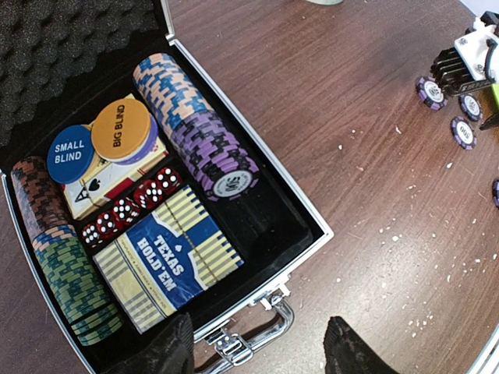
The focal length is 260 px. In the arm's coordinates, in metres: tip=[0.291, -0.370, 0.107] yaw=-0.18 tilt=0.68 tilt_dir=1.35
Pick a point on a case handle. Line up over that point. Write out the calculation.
Case handle: at (236, 351)
Going straight down, the gripper lands at: (255, 305)
Gap right in the picture ≈ -0.013 m
Gap up in the picture ≈ -0.037 m
Picture right, in the arm's axes = (cos(yaw), sin(yaw)) = (cos(-0.18), sin(-0.18)) = (0.984, -0.179)
Picture up, in the arm's axes = (-sin(yaw), cos(yaw)) = (0.179, 0.984)
Move = gap right * picture right + gap up * picture up = -0.013 * (0.984, -0.179) + (-0.037) * (0.179, 0.984) = (-0.019, -0.034) m
New position = tip + move = (0.291, -0.370) + (-0.019, -0.034) = (0.272, -0.404) m
Length of the move = sqrt((-0.019)^2 + (-0.034)^2) = 0.039 m
Lined up already (within 0.02 m)? 0.039 >= 0.02, so no
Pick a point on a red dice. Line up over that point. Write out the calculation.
Red dice: at (125, 209)
Going straight down, the gripper lands at: (255, 305)
Gap right in the picture ≈ -0.094 m
Gap up in the picture ≈ 0.060 m
Picture right, in the arm's axes = (cos(yaw), sin(yaw)) = (cos(-0.18), sin(-0.18)) = (0.984, -0.179)
Picture up, in the arm's axes = (-sin(yaw), cos(yaw)) = (0.179, 0.984)
Move = gap right * picture right + gap up * picture up = -0.094 * (0.984, -0.179) + 0.060 * (0.179, 0.984) = (-0.082, 0.076) m
New position = tip + move = (0.291, -0.370) + (-0.082, 0.076) = (0.209, -0.294) m
Length of the move = sqrt((-0.082)^2 + 0.076^2) = 0.112 m
Lined up already (within 0.02 m)? 0.112 >= 0.02, so no
